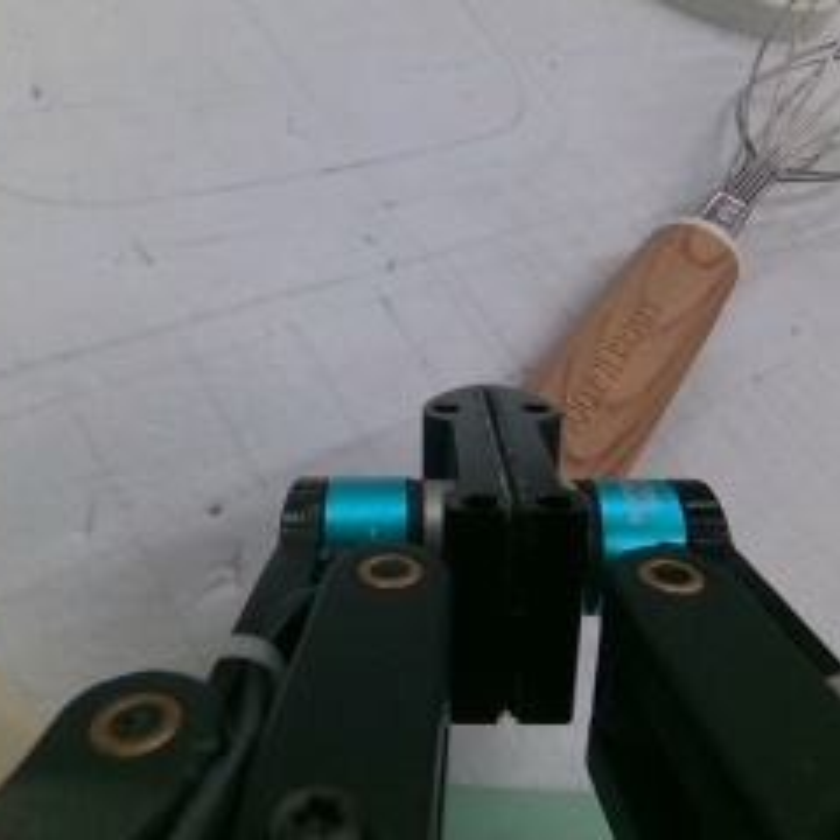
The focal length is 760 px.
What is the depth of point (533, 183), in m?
0.179
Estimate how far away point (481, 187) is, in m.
0.171
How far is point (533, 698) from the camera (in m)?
0.080
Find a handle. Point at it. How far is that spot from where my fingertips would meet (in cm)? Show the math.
Where the fingertips would meet: pixel (478, 469), depth ≈ 11.4 cm
Handle: pixel (610, 372), depth ≈ 12.9 cm
Ahead = object depth - fingertip depth = 12.9 - 11.4 = 1.5 cm
Right of the fingertips ≈ 2.4 cm
Down from the fingertips ≈ -1.5 cm
Total distance = √(ahead² + right² + down²) = √(1.5² + 2.4² + (-1.5)²) = 3.2 cm
